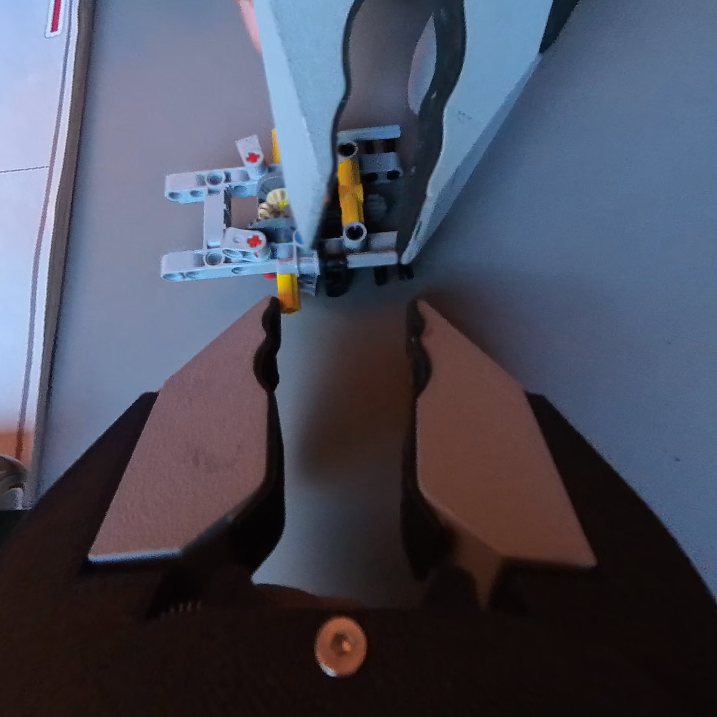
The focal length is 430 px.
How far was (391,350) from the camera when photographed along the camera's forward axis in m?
0.15

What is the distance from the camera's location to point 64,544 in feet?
0.21

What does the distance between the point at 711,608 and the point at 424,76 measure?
0.16 metres

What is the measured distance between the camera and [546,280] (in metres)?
0.15

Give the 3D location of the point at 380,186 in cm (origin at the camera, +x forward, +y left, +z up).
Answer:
(15.9, -0.8, 6.4)

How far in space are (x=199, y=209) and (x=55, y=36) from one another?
0.402 ft

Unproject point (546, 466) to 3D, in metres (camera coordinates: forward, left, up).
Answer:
(0.078, -0.033, -0.019)

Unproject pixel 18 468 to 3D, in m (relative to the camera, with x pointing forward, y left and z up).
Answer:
(0.151, 0.120, -0.038)

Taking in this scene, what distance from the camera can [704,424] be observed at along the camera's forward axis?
0.14 meters

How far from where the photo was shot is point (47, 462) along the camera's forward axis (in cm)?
15.8

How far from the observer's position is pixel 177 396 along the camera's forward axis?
0.09 m

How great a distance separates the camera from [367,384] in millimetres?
151

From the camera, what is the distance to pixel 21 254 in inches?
6.72

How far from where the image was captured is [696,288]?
145mm

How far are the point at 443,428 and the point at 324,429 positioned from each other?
2.77 inches
